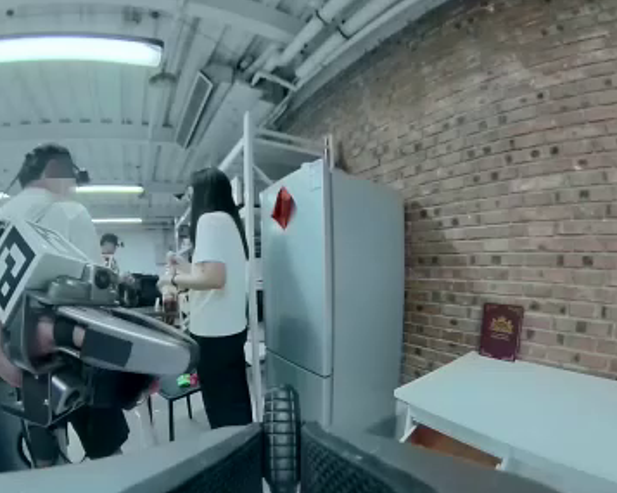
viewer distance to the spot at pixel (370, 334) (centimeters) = 104
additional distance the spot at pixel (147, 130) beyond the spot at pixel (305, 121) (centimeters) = 62
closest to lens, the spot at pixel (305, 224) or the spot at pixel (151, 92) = spot at pixel (305, 224)
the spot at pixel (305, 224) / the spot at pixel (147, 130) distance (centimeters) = 270
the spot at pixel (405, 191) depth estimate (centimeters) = 128
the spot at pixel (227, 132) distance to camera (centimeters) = 239
